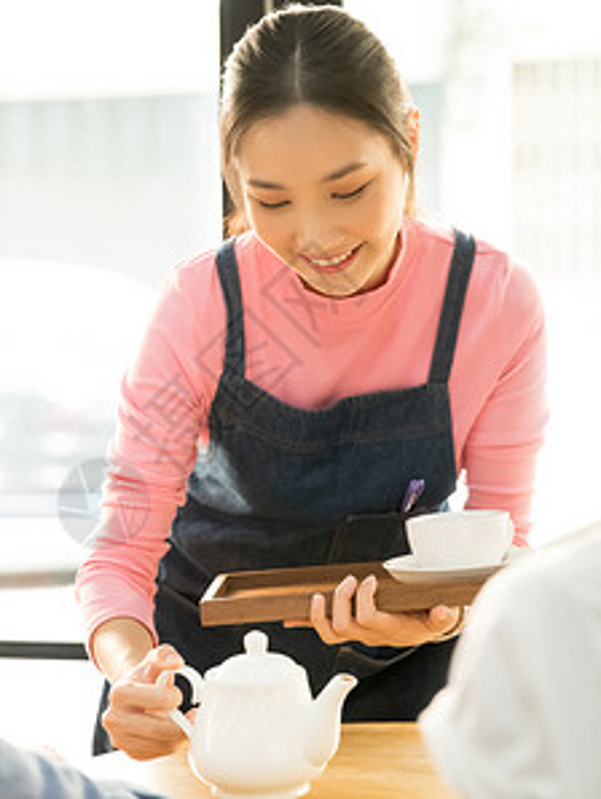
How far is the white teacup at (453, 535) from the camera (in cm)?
153.2
